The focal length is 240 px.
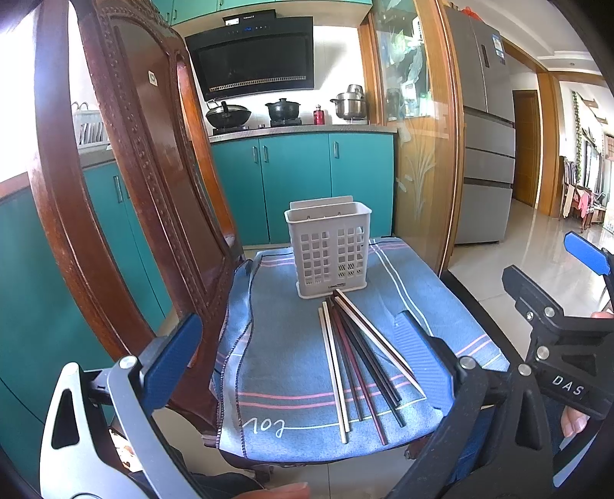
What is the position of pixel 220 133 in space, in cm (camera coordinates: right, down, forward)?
(-53.5, -79.1, 144.7)

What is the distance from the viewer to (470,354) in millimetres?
241

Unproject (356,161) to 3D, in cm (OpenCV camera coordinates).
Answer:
(37.2, -53.1, 136.5)

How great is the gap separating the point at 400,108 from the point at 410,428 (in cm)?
156.1

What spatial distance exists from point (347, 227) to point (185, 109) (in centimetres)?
39.2

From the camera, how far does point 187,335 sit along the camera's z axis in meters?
0.092

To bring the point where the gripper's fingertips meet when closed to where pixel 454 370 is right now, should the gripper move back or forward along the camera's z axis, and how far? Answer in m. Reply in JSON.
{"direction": "back", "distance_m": 0.070}

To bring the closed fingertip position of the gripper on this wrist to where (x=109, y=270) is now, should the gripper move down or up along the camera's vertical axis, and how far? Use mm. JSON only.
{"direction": "up", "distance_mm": 19}

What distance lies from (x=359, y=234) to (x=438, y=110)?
0.902m

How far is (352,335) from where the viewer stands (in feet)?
1.102

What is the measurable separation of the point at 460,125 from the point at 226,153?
4.186ft

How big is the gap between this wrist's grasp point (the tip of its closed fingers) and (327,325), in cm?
25.5

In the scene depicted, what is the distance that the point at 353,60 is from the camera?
148.0 cm

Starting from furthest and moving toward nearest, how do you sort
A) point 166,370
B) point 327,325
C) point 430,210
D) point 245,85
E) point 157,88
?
1. point 245,85
2. point 430,210
3. point 327,325
4. point 157,88
5. point 166,370

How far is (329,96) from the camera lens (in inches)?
63.58

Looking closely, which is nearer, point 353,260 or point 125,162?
point 125,162

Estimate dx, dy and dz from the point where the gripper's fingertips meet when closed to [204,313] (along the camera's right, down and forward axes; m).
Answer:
(-0.113, 0.046, 0.135)

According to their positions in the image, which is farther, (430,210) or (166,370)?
(430,210)

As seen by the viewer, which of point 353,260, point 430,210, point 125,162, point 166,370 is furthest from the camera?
point 430,210

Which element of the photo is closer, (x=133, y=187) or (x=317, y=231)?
(x=133, y=187)

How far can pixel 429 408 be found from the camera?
7.83 inches

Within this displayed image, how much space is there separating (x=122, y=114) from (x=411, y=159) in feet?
4.522

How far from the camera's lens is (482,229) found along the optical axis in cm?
135.3

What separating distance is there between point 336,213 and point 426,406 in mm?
362

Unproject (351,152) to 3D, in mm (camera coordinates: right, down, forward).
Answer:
(337, -580, 1342)

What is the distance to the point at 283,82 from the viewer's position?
1505 mm

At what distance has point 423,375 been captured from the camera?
77mm
